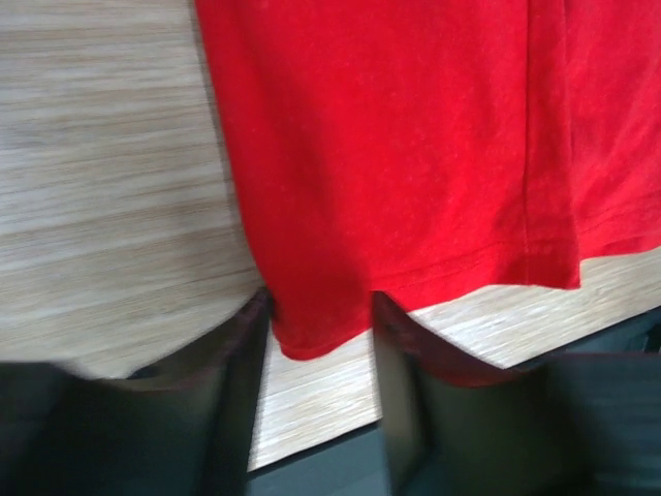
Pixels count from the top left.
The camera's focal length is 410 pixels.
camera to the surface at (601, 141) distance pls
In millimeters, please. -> around 183 millimeters
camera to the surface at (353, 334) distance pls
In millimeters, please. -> around 165 millimeters
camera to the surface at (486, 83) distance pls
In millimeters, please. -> around 151 millimeters
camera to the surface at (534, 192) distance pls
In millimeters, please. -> around 176 millimeters
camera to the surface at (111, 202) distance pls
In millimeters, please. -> around 119 millimeters
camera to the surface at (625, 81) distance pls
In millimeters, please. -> around 179 millimeters
